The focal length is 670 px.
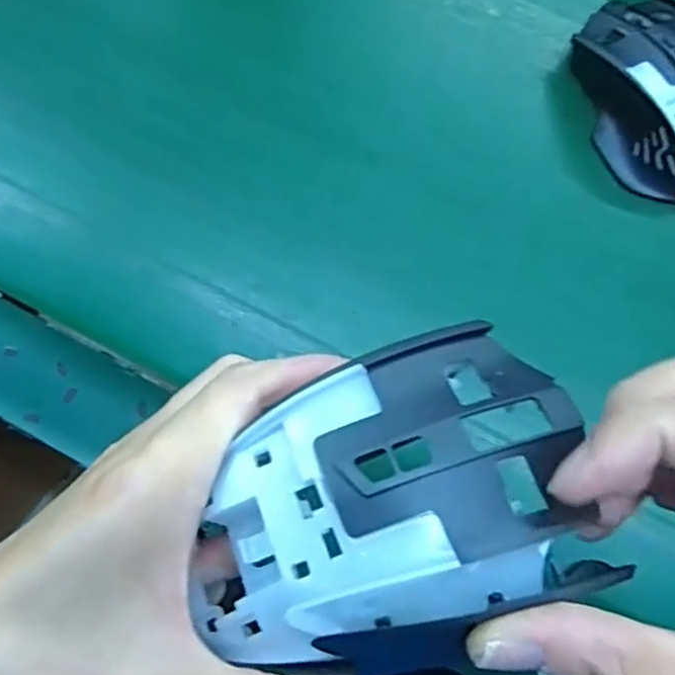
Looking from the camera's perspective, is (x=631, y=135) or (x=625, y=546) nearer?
(x=625, y=546)

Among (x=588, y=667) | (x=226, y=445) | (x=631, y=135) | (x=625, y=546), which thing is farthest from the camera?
(x=631, y=135)

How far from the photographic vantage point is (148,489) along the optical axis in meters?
0.159

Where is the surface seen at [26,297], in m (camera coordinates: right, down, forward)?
(-0.161, -0.021, 0.330)

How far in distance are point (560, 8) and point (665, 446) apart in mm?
317

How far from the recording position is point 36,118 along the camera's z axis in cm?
34.5

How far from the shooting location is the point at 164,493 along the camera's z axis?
160 millimetres

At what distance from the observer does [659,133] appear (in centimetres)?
34.2

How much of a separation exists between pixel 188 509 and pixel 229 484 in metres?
0.012

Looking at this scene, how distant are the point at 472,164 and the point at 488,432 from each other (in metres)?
0.251

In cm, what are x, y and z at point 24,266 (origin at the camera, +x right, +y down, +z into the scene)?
(-16.2, -3.6, 33.0)

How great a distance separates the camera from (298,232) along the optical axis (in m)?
0.359

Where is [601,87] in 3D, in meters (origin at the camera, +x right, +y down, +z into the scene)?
(0.135, -0.130, 0.361)

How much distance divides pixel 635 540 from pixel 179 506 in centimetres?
13.0

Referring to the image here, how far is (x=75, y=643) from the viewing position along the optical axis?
15.2 cm

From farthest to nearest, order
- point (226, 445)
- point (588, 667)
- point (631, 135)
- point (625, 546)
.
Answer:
point (631, 135) > point (625, 546) > point (226, 445) > point (588, 667)

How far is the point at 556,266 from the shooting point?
0.360 metres

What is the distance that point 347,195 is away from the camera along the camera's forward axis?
37.4 centimetres

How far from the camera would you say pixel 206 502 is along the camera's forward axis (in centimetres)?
16.8

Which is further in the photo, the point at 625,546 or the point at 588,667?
the point at 625,546

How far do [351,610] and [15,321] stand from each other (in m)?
0.247

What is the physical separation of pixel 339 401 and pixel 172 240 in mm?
208
